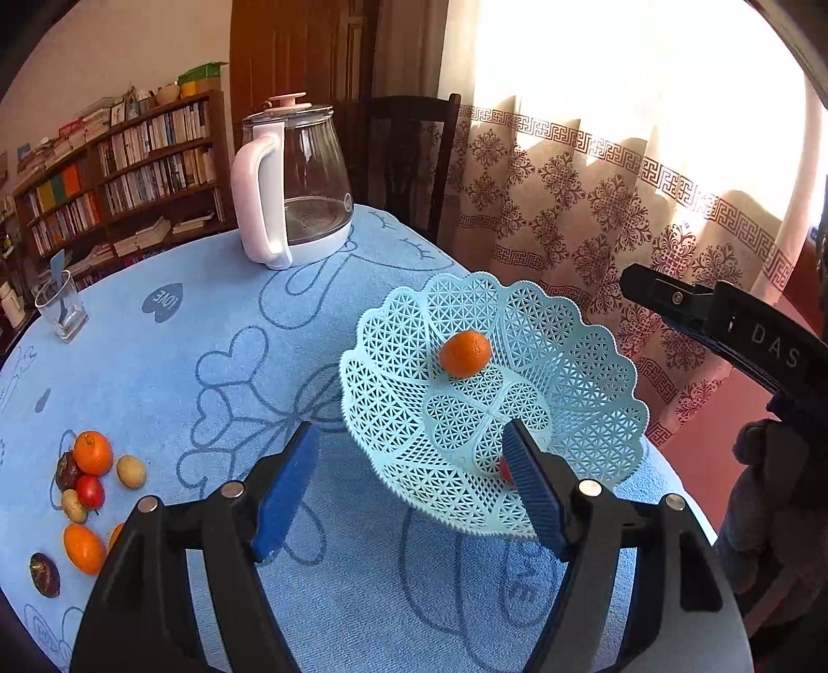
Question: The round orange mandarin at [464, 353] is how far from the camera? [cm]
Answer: 23.7 centimetres

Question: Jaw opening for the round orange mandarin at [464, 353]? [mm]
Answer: 41 millimetres

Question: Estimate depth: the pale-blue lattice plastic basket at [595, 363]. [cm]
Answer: 23.2 centimetres

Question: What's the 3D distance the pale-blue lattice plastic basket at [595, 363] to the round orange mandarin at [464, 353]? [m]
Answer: 0.113 metres

